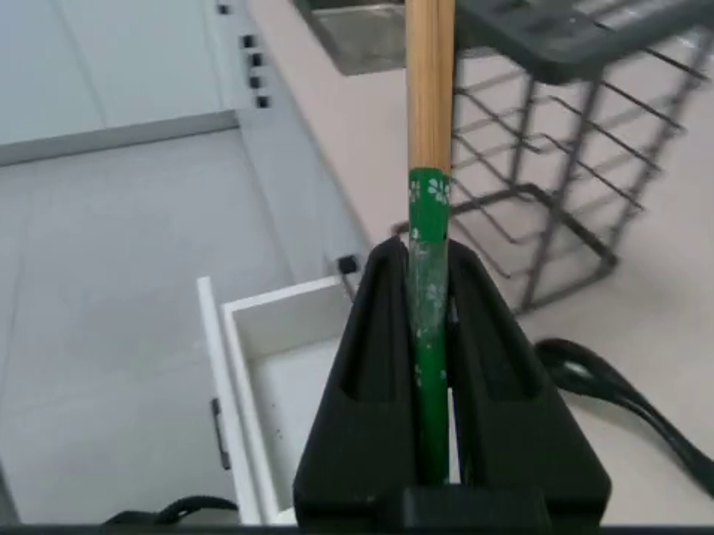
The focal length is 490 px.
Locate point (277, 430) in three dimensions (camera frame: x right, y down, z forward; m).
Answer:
(-0.119, 0.244, 0.719)

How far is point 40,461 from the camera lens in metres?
1.070

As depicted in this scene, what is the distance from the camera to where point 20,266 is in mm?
1438

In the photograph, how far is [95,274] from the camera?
1404 millimetres

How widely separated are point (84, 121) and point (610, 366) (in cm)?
182.8

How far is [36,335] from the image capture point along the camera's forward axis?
1.280m

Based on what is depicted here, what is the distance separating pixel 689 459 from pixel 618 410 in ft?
0.151

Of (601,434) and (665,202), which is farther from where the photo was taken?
(665,202)

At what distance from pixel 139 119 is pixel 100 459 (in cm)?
114.1

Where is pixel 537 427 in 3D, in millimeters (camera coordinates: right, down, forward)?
(28, 25, 73)

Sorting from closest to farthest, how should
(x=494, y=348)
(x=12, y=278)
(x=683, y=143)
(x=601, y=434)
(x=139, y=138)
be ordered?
1. (x=494, y=348)
2. (x=601, y=434)
3. (x=683, y=143)
4. (x=12, y=278)
5. (x=139, y=138)

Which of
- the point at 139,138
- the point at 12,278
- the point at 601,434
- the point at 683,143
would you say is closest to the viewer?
the point at 601,434

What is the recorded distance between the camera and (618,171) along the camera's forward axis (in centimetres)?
47.2

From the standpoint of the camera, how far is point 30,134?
1.652 metres

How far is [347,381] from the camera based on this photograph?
0.085 metres

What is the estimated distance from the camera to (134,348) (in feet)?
4.058

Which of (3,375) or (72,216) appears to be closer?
(3,375)

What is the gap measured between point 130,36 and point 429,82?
1.702 metres

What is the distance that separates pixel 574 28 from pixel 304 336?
2.114 ft

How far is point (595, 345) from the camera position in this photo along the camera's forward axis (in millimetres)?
332

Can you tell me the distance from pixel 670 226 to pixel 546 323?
0.184 metres

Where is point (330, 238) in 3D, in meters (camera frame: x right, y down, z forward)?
(-0.037, -0.039, 0.662)

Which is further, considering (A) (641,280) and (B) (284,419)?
(B) (284,419)
